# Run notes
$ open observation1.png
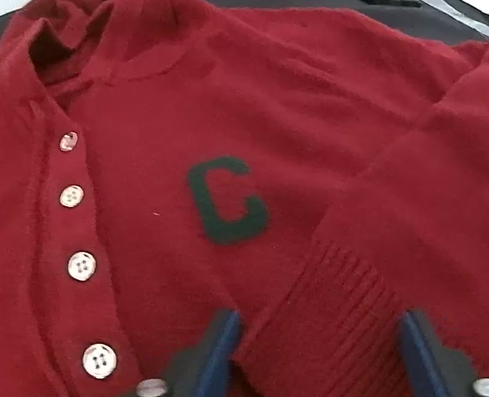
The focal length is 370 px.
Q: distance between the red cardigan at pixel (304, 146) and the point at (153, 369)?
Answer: 12.4 centimetres
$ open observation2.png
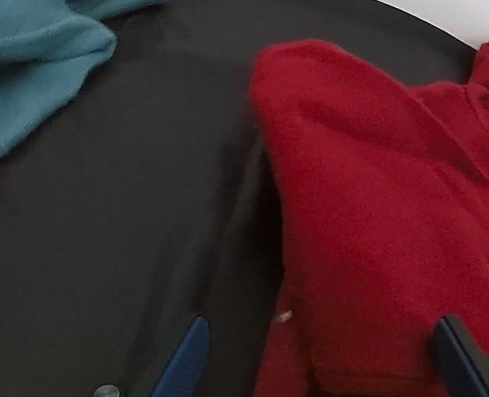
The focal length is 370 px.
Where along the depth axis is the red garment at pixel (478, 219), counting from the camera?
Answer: 17.2 centimetres
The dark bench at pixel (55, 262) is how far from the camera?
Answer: 13.7 centimetres
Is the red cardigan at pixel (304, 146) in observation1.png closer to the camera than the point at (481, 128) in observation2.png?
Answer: yes
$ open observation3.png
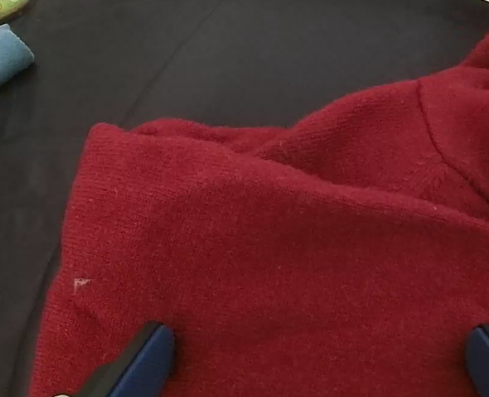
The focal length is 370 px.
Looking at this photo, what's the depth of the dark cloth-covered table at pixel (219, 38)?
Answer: 24.4 centimetres
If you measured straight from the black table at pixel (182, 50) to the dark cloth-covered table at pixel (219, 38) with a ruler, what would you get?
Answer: 2.7 centimetres
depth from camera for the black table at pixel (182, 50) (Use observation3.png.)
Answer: 23.7 centimetres
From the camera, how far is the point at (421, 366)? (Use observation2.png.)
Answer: 10.0 centimetres
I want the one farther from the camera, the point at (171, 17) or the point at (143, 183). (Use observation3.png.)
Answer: the point at (171, 17)
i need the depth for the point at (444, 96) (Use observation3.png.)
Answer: 14.9 centimetres
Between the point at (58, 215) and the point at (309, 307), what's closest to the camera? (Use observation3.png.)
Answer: the point at (309, 307)
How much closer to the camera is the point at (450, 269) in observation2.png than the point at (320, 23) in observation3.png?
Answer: 12.1 centimetres
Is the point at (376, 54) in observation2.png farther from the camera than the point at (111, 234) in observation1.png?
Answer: yes
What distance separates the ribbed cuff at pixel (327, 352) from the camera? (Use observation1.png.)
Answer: 11.2 centimetres
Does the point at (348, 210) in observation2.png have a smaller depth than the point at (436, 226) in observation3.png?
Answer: no
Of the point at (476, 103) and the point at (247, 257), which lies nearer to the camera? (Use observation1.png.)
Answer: the point at (247, 257)
